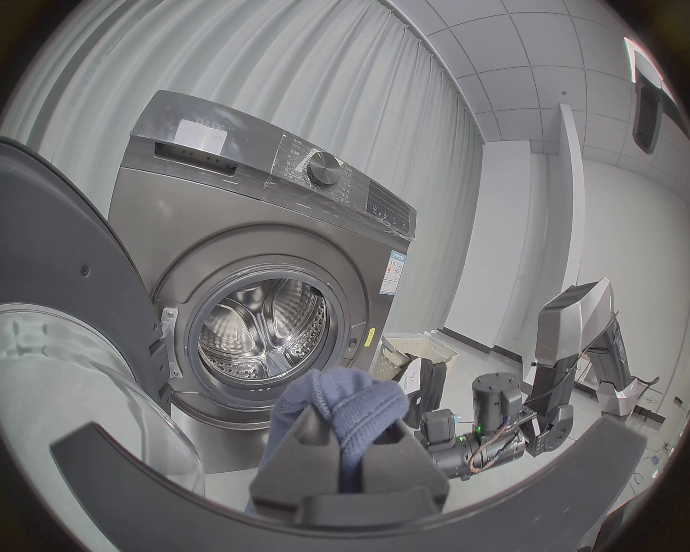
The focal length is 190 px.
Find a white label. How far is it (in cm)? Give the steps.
Location: (396, 261)
Edges: (386, 294), (399, 252)
Apparent size = sqrt((399 - 386)^2 + (294 - 252)^2) = 44 px
Physical size: about 11.2 cm
Depth = focal length * physical size / apparent size = 190 * 11.2 / 44 = 48.4 cm
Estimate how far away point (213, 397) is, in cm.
27.6
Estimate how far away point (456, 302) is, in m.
2.215
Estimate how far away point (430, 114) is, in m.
1.219
